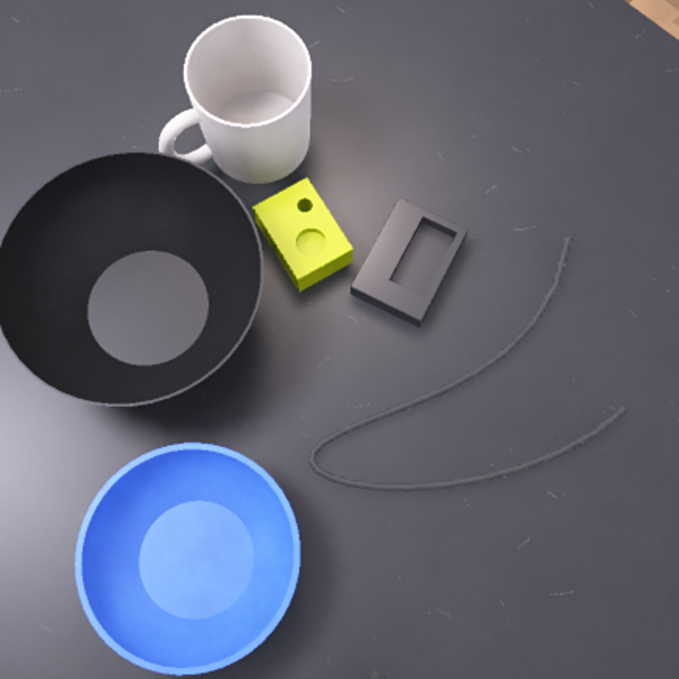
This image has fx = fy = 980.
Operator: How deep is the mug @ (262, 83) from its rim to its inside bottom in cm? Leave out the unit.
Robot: 9
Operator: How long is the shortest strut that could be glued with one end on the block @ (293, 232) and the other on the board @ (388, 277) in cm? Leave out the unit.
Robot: 1
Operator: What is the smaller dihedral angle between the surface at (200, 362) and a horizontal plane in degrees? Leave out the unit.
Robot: 52
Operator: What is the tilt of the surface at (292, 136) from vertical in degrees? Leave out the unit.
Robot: 3
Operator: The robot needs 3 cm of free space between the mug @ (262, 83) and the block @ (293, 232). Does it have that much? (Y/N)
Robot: N.
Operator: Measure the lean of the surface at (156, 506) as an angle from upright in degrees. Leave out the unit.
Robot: 53
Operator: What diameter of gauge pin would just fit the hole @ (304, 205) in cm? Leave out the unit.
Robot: 1
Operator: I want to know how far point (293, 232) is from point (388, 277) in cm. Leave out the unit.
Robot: 7
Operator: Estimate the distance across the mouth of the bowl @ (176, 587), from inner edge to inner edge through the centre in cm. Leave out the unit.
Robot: 13
